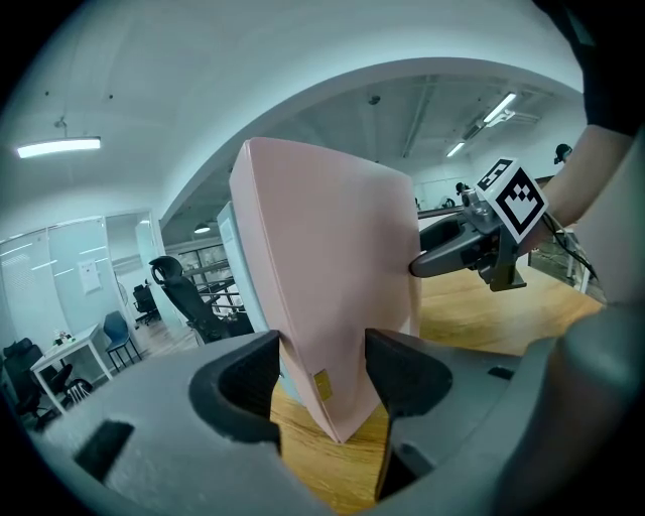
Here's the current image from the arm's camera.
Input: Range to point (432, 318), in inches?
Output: 12.5 inches.
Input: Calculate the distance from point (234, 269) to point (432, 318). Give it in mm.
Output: 440 millimeters.
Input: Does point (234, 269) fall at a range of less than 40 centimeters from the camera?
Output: Yes.
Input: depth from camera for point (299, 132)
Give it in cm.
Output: 317.0 centimeters.
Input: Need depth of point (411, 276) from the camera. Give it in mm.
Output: 190 millimeters.
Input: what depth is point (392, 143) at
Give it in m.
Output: 4.260 meters.
